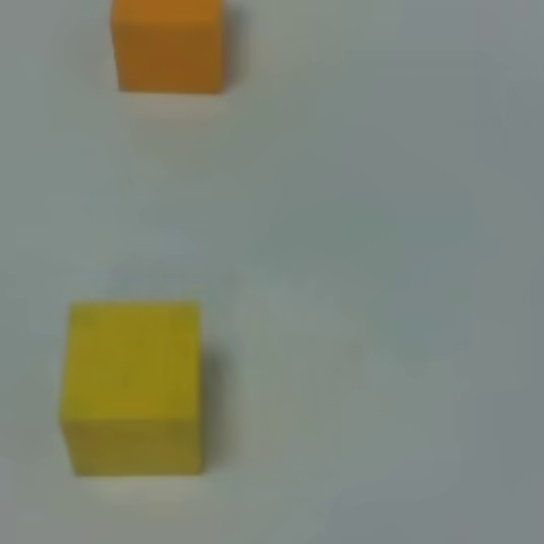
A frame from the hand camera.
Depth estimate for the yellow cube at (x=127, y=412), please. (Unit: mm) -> Roughly 347 mm.
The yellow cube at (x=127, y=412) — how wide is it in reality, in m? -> It measures about 0.038 m.
